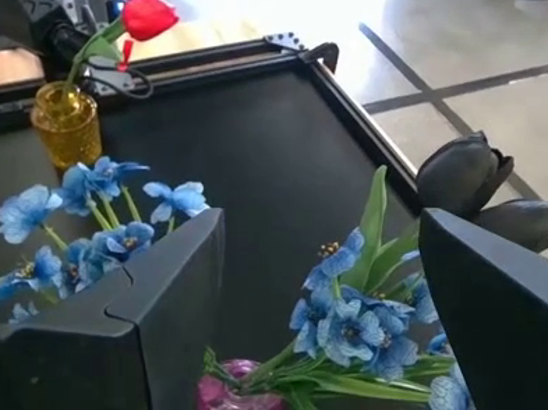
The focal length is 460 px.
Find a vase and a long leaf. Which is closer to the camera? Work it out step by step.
Vase: at (64, 110), depth ≈ 53.1 cm
Long leaf: at (374, 209), depth ≈ 25.4 cm
Comparison: 25.4 < 53.1
Answer: long leaf
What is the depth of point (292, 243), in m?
0.538
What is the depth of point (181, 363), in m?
0.075
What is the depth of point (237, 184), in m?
0.590
